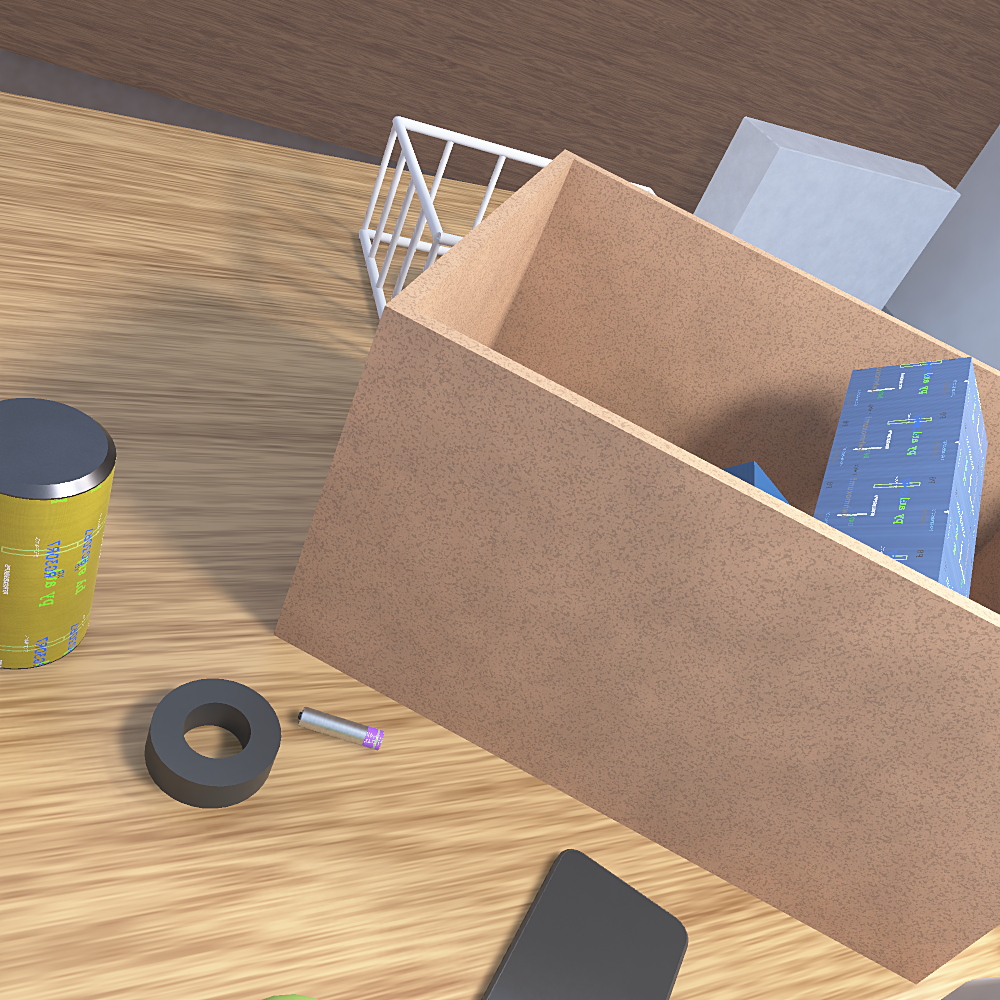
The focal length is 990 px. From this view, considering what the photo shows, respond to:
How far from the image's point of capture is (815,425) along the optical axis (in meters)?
0.70

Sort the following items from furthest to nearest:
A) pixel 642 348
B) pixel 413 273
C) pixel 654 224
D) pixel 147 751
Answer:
pixel 413 273
pixel 642 348
pixel 654 224
pixel 147 751

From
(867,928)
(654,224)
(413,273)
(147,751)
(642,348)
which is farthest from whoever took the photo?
(413,273)

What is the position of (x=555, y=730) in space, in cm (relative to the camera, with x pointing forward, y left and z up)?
(52.6, -2.9, -12.2)

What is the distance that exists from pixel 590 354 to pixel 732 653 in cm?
32.2

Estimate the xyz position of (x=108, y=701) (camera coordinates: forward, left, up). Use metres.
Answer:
(0.490, 0.193, -0.099)

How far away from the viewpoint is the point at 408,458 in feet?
1.53

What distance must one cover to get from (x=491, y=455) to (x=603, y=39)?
3296 mm

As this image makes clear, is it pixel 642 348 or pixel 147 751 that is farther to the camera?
pixel 642 348

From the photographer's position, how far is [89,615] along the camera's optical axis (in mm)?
503

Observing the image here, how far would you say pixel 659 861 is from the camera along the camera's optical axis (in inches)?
21.19

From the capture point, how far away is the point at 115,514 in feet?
1.91

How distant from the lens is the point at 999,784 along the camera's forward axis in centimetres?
45.5

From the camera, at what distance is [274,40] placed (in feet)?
10.38

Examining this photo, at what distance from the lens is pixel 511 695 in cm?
52.3

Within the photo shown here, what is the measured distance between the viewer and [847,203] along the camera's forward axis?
3.37 metres

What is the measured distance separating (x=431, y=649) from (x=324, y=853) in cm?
11.4

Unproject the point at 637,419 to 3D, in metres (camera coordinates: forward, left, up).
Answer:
(0.745, -0.103, 0.060)

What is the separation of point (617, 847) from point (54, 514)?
0.33m

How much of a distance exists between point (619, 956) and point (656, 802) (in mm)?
82

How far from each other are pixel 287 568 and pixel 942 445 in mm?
378

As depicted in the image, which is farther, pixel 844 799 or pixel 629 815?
pixel 629 815

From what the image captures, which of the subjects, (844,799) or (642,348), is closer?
(844,799)
